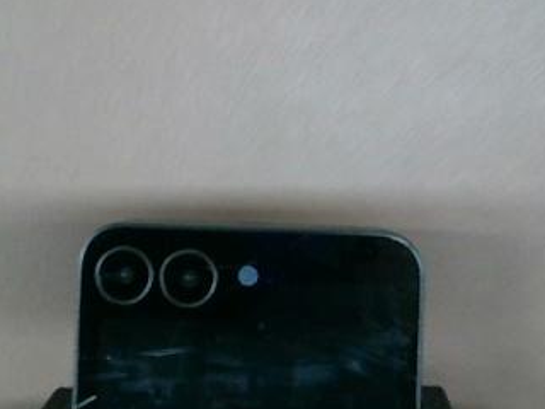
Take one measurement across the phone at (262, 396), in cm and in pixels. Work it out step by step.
Actual span ≈ 7.2 cm
Opposite edges: (75, 392), (418, 401)
Apparent span = √((418 - 75)² + (401 - 392)²) = 343 px
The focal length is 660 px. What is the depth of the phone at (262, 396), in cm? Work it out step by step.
Depth = focal length × actual span / apparent span = 660 × 7.2 / 343 = 13.9 cm
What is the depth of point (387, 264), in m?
0.14
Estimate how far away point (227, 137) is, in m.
0.17
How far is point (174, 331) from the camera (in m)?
0.14
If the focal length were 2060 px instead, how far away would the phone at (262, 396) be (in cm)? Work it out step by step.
Depth = focal length × actual span / apparent span = 2060 × 7.2 / 343 = 43.2 cm
